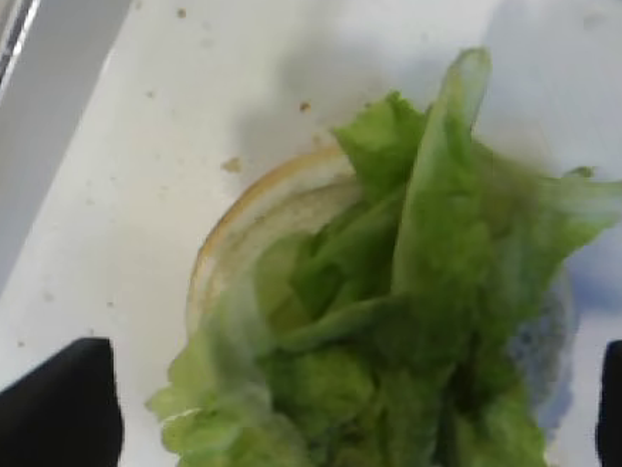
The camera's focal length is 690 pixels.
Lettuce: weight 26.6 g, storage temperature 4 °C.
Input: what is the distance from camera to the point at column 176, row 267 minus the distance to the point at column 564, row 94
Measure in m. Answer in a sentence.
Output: Relative to the camera, the point at column 176, row 267 is deeper than the point at column 564, row 94 by 0.034 m.
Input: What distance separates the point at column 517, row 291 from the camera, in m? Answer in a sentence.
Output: The estimated depth of the point at column 517, row 291 from the camera is 0.140 m.
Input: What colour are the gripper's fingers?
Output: The gripper's fingers are black.
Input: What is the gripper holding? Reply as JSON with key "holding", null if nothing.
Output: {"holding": null}
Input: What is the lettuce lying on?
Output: A round piece of bread
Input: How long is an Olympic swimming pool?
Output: 50 metres
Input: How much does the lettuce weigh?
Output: 26.6 g
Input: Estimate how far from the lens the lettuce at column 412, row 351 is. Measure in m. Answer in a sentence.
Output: The distance between the lens and the lettuce at column 412, row 351 is 0.131 m.
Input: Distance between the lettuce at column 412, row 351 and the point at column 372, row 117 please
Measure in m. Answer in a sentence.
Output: As the crow flies, the lettuce at column 412, row 351 to the point at column 372, row 117 is 0.049 m.
